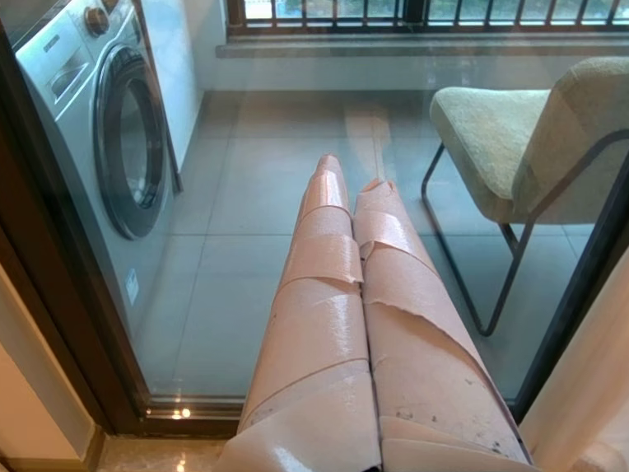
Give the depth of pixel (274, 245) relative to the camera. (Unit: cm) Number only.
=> 95.9
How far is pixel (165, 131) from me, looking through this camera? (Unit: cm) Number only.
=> 80.4
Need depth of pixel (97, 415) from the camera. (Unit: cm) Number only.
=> 119.0
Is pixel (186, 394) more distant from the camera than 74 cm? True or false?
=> true
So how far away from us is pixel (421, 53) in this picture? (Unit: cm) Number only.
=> 69.9
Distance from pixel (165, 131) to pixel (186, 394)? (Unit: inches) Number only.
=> 29.9
